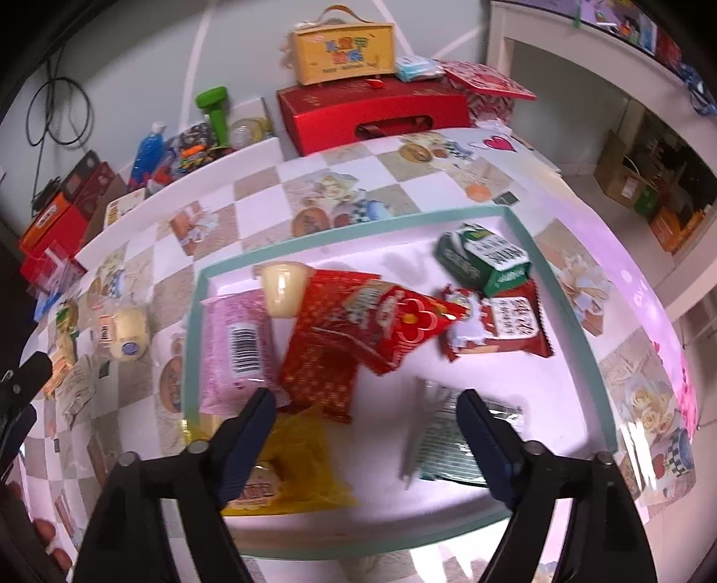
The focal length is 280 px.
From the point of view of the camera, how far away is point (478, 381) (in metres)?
0.18

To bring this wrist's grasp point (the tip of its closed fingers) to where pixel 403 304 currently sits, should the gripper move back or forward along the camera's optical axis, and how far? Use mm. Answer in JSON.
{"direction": "forward", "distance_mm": 22}

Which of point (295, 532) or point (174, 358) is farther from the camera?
point (174, 358)

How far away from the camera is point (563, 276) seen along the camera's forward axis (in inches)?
8.01

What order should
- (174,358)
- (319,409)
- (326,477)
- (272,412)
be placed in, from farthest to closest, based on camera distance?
(174,358)
(319,409)
(326,477)
(272,412)

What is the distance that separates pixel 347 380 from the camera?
0.582ft

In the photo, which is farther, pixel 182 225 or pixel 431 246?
pixel 182 225

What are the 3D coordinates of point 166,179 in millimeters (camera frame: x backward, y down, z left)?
(-381, -263, 378)

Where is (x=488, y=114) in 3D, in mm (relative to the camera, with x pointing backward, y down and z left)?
(-468, -472, -293)

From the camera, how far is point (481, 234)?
7.77 inches

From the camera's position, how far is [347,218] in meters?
0.27

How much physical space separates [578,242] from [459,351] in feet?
0.55

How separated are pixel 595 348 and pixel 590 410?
57 millimetres

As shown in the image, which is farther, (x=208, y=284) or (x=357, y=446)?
(x=208, y=284)

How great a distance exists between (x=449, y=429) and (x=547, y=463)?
0.09 metres

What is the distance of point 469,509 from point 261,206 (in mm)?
348

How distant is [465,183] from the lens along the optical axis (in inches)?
10.94

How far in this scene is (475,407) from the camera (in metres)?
0.09

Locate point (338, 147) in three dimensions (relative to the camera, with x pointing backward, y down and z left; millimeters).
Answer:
(-330, -233, 35)

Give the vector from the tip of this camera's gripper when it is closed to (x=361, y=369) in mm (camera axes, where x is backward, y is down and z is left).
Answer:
(-62, 1, 2)

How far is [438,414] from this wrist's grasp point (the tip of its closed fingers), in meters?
0.05

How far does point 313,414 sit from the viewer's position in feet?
0.52

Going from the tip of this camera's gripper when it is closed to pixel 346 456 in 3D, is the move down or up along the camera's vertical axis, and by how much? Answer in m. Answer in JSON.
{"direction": "down", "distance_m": 0.056}

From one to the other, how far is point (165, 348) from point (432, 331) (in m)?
0.24

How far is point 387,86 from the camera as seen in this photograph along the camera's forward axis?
1.298 feet

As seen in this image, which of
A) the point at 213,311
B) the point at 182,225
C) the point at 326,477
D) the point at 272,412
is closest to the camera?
the point at 272,412

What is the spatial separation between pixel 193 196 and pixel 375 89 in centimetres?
37.0
